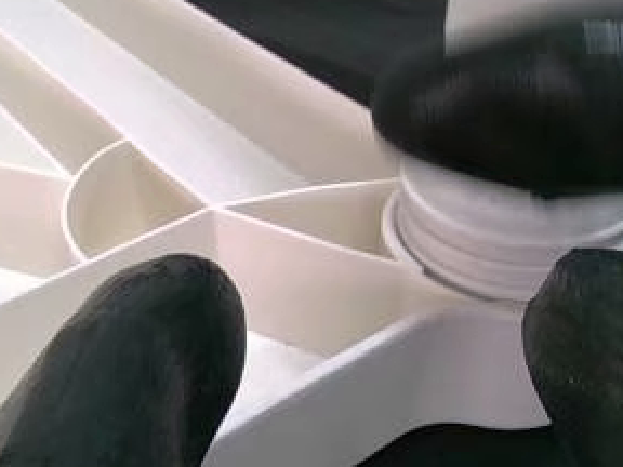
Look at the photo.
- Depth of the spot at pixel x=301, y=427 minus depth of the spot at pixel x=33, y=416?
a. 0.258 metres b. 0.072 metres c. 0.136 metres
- b
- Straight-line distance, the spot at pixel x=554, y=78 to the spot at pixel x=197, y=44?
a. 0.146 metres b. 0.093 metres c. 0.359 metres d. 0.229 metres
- a
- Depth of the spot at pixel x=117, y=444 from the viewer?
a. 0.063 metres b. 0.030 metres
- a
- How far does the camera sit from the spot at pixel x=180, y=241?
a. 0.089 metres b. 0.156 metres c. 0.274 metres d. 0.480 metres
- b
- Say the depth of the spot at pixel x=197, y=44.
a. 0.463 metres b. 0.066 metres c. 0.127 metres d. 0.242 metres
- d
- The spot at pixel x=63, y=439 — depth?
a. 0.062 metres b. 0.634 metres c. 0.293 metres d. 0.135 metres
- a
